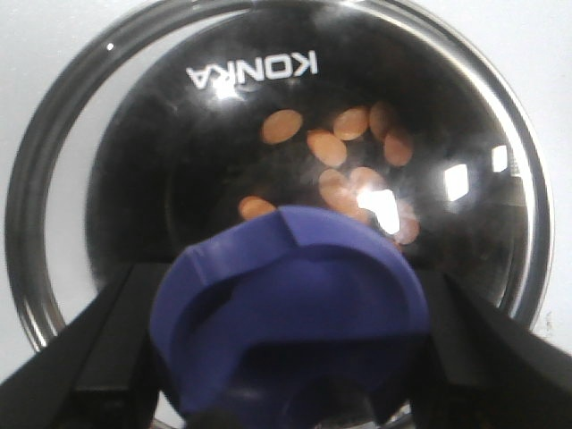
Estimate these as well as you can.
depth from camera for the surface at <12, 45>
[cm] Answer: 26 cm
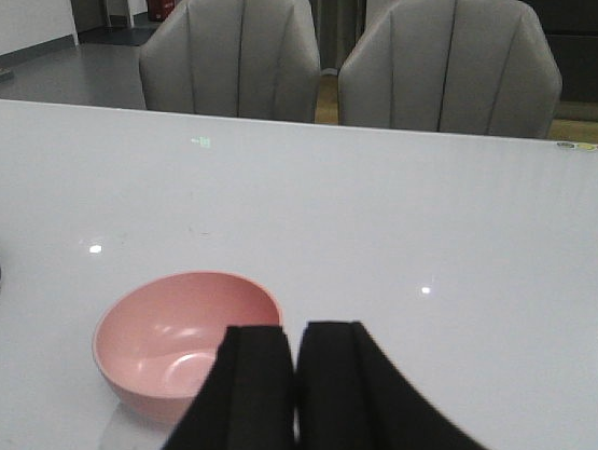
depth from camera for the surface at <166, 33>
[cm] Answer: 132 cm
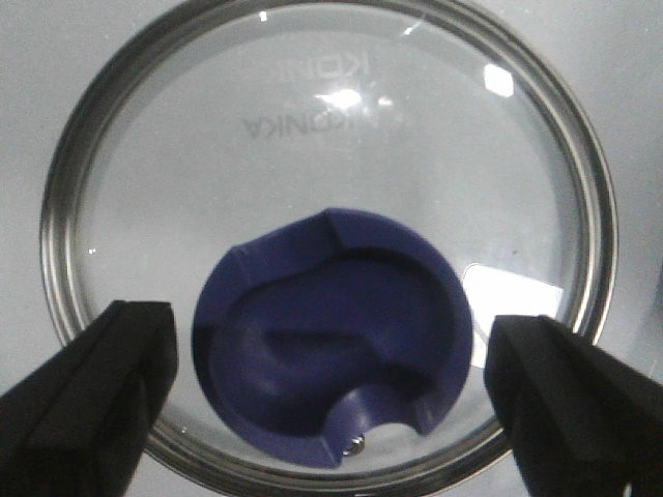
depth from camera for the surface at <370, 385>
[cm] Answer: 12 cm
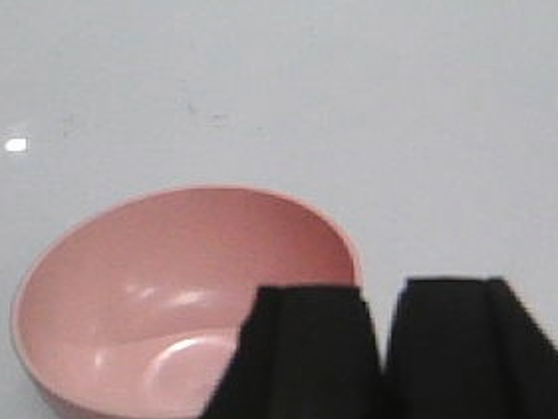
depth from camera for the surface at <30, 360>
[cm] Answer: 37 cm
